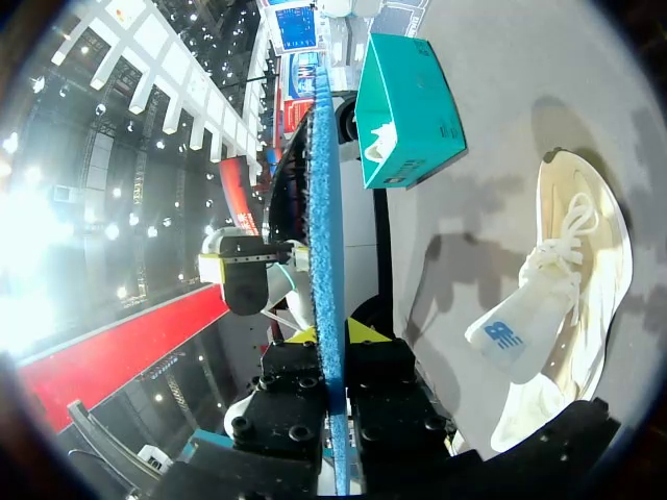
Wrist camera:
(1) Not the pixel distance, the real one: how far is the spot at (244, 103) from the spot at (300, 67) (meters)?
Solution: about 2.51m
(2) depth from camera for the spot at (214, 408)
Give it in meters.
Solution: about 4.63m
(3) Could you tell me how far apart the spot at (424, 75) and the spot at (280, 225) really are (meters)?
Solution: about 2.58m
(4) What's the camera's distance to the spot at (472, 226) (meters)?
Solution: about 0.35m
